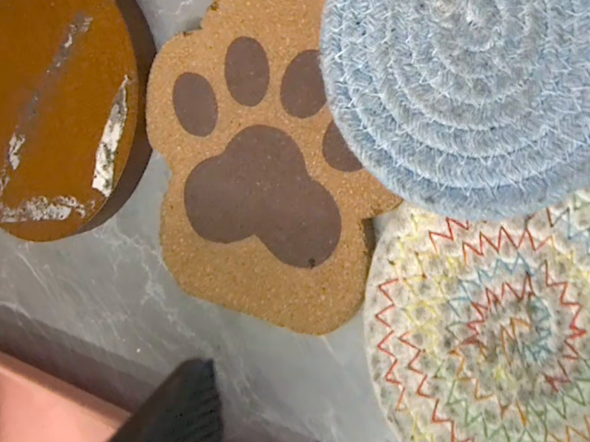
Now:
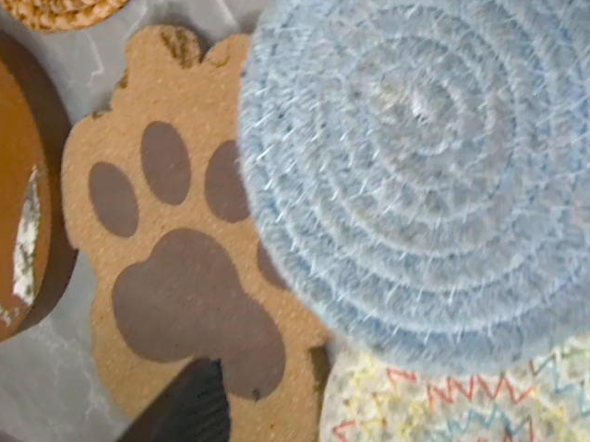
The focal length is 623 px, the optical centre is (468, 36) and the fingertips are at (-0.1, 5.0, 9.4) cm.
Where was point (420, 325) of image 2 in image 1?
[464, 182]
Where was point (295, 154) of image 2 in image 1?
[368, 53]
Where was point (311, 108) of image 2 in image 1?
[383, 17]
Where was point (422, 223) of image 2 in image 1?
[469, 104]
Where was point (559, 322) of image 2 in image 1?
[576, 172]
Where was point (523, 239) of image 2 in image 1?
[549, 113]
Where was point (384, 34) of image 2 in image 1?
out of view
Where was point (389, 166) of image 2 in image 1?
[445, 60]
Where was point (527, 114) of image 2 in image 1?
[556, 19]
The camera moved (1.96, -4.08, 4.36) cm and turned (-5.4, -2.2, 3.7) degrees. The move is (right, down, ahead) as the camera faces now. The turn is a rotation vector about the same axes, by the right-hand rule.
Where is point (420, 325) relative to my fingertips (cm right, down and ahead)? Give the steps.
Match in image 1: (464, 182)
Lens distortion: small
With the camera's turn undone = (464, 182) rotated by (5.4, 2.2, -3.7) degrees = (495, 121)
Parallax in y = 121 - 325 = -204 px
Pixels from centre = 121 - 36 = 85 px
Depth = (focal length · move down - pixels from centre · move ahead) / parallax = (623 · (-4.08) - 85 · 4.36) / (-204) = (-2541.84 - 370.6) / (-204) = -2912.44 / (-204) = 14.3 cm
Right of the camera ≈ -1.1 cm
Down from the camera ≈ 6.2 cm
From the fingertips = (right, down, depth) - fingertips = (-1.1, 6.2, 14.3) - (-0.1, 5.0, 9.4) = (-1.0, 1.2, 4.9) cm
Between the fingers? no
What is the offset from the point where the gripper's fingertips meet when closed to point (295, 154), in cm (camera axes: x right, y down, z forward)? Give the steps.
Match in image 1: (368, 53)
Lens distortion: small
With the camera's turn undone = (368, 53) rotated by (5.4, 2.2, -3.7) degrees = (392, 0)
Parallax in y = 0 - 154 = -154 px
Pixels from centre = 0 - 36 = -36 px
Depth = (focal length · move down - pixels from centre · move ahead) / parallax = (623 · (-4.08) - (-36) · 4.36) / (-154) = (-2541.84 - (-156.96)) / (-154) = -2384.88 / (-154) = 15.5 cm
Right of the camera = (x - centre x) · depth / focal length = (295 - 468) · 15.5 / 623 = -4.3 cm
Down from the camera = (y - centre y) · depth / focal length = (154 - 36) · 15.5 / 623 = 2.9 cm
From the fingertips = (right, down, depth) - fingertips = (-4.3, 2.9, 15.5) - (-0.1, 5.0, 9.4) = (-4.2, -2.1, 6.1) cm
Between the fingers? no
